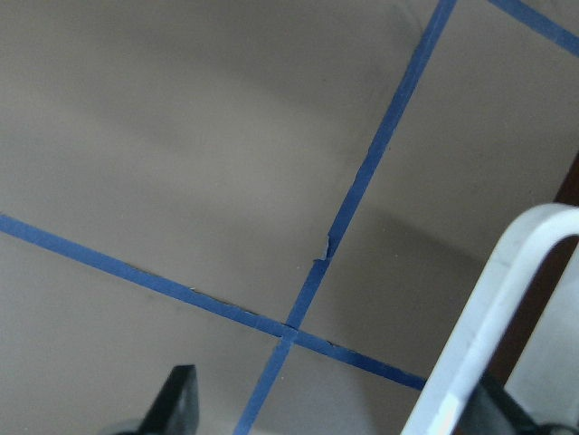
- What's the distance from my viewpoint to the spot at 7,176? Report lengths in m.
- ~0.240 m
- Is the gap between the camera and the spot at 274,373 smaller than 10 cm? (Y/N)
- N
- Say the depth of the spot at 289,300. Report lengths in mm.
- ~274 mm
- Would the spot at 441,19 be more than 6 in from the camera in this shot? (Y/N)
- Y
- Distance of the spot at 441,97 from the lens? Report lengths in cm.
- ~26.0 cm
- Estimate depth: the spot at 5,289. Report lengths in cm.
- ~25.2 cm
